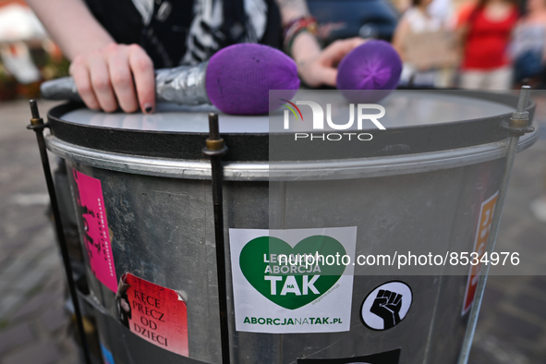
1. Measure longest side of the pink sticker located at <95, 229>. A rough figure will do. Spell it out.
one hundred twenty-eight millimetres
2. Let me know whether the sticker with text aborcja na tak located at <293, 279> exceeds 140 millimetres in width.
no
3. what depth is the pink sticker located at <95, 229> at
A rough figure will do. Spell it out.
five hundred two millimetres
